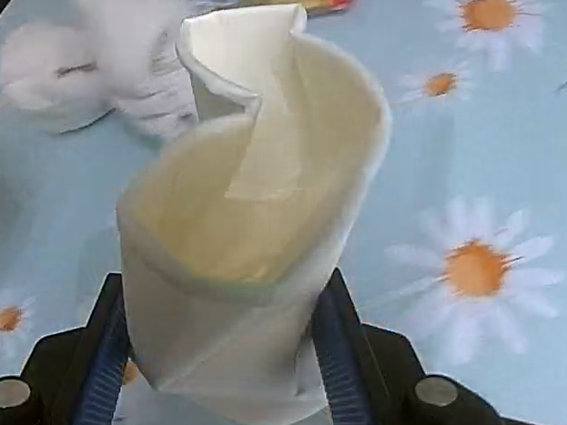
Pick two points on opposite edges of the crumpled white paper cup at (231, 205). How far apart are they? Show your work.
Physical size ≈ 4.0 cm
Endpoints: (132, 182), (349, 234)
Size in the image = √((349 - 132)² + (234 - 182)²) = 223 px
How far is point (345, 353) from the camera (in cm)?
8.6
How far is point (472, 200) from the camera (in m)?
0.203
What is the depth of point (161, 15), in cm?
22.7
